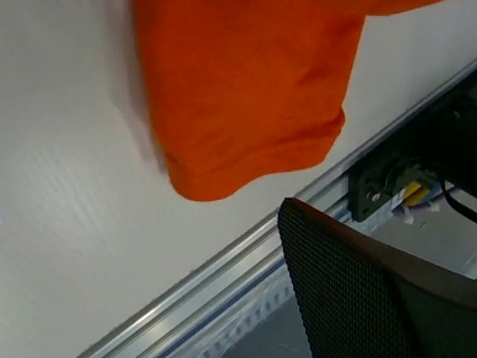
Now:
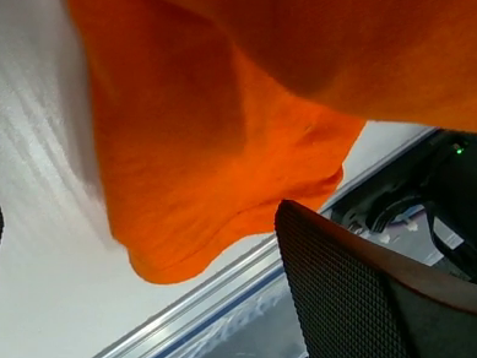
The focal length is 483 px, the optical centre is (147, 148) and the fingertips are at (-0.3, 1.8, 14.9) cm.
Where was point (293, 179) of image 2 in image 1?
[301, 120]
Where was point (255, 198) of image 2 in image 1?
[271, 134]
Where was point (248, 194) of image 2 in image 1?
[264, 129]
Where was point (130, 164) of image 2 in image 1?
[166, 64]
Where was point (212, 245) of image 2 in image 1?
[238, 171]
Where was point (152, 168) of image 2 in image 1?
[182, 69]
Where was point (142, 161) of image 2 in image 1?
[176, 62]
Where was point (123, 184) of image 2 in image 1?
[161, 81]
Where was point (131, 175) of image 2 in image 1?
[167, 74]
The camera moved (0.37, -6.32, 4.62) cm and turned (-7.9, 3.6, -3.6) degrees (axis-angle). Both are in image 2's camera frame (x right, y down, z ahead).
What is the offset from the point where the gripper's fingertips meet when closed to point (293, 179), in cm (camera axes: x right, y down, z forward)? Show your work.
Match in image 1: (301, 120)
Lens distortion: small
Without the rotation = (301, 120) rotated by (7.9, -3.6, 3.6) degrees = (274, 62)
Shift in y = 62 − 179 = -117 px
Pixels from centre = 62 − 148 = -86 px
Depth = (focal length × move down − pixels from centre × move ahead) ÷ shift = (483 × (-6.32) − (-86) × 4.62) ÷ (-117) = (-3052.56 − (-397.32)) ÷ (-117) = -2655.24 ÷ (-117) = 22.7 cm
Right of the camera = (x − centre x) × depth ÷ focal length = (293 − 147) × 22.7 ÷ 483 = 6.9 cm
Down from the camera = (y − centre y) × depth ÷ focal length = (179 − 148) × 22.7 ÷ 483 = 1.5 cm
From the fingertips = (right, down, depth) − fingertips = (6.9, 1.5, 22.7) − (-0.3, 1.8, 14.9) = (7.2, -0.3, 7.8) cm
Between the fingers? no
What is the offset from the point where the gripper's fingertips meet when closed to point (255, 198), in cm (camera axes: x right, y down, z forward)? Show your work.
Match in image 1: (271, 134)
Lens distortion: small
Without the rotation = (271, 134) rotated by (7.9, -3.6, 3.6) degrees = (243, 74)
Shift in y = 74 − 198 = -124 px
Pixels from centre = 74 − 148 = -74 px
Depth = (focal length × move down − pixels from centre × move ahead) ÷ shift = (483 × (-6.32) − (-74) × 4.62) ÷ (-124) = (-3052.56 − (-341.88)) ÷ (-124) = -2710.68 ÷ (-124) = 21.9 cm
Right of the camera = (x − centre x) × depth ÷ focal length = (255 − 147) × 21.9 ÷ 483 = 4.9 cm
Down from the camera = (y − centre y) × depth ÷ focal length = (198 − 148) × 21.9 ÷ 483 = 2.3 cm
From the fingertips = (right, down, depth) − fingertips = (4.9, 2.3, 21.9) − (-0.3, 1.8, 14.9) = (5.2, 0.5, 7.0) cm
Between the fingers? no
